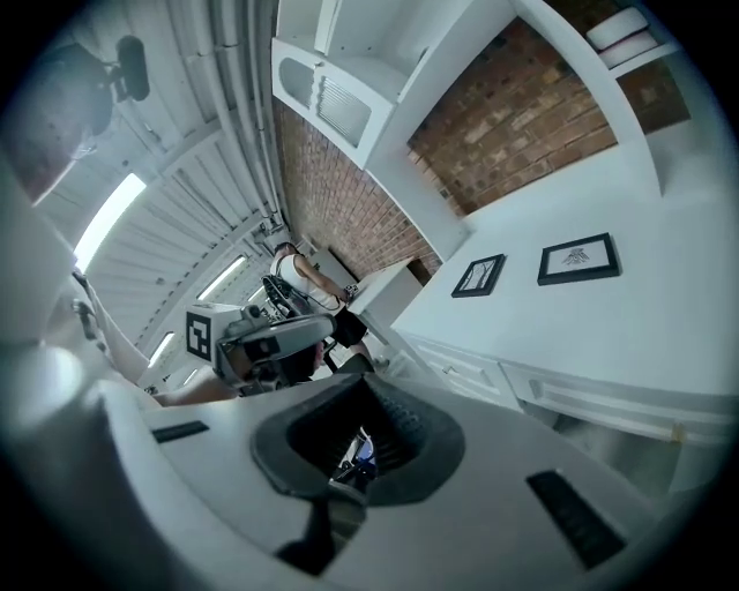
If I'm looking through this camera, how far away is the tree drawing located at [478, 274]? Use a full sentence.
The distance from the camera to the tree drawing located at [478, 274] comes out to 0.44 meters.
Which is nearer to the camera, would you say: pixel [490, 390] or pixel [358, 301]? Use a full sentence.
Between pixel [490, 390] and pixel [358, 301], the one more in the foreground is pixel [490, 390].
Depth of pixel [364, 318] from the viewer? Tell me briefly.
The range from the camera to pixel [364, 318] is 1.34 meters.
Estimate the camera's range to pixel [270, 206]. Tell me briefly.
The camera sees pixel [270, 206] at a depth of 2.33 meters.
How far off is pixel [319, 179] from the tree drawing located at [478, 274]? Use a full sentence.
The distance separating the tree drawing located at [478, 274] and pixel [319, 179] is roughly 1.62 meters.
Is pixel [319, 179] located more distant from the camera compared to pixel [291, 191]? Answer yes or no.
No
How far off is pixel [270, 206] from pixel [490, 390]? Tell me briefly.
Straight-line distance, pixel [490, 390] to pixel [270, 206]: 3.08 meters.
